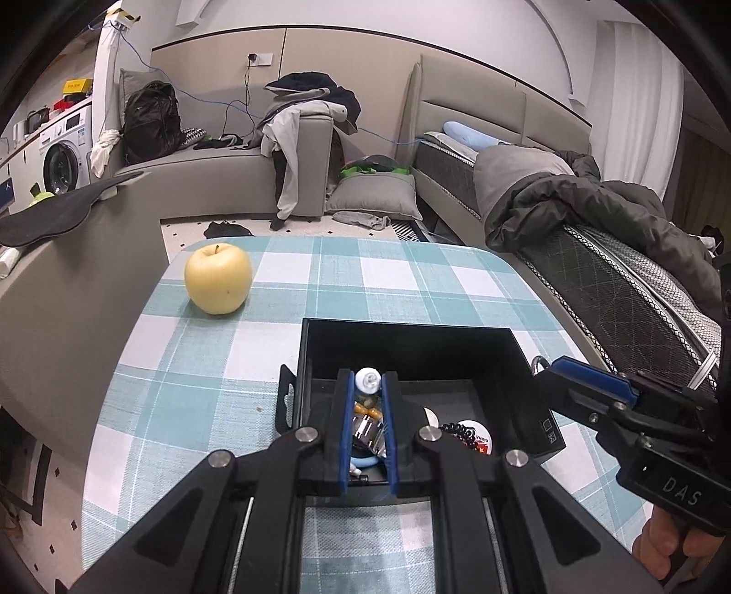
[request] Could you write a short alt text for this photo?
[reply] A gripper reaches over a black box of small items on a checked tablecloth, with an apple nearby and a lived-in room behind.
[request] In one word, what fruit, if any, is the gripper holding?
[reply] None
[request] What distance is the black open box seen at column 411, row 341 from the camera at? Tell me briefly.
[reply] Around 0.218 m.
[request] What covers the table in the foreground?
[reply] A blue-and-white checked tablecloth
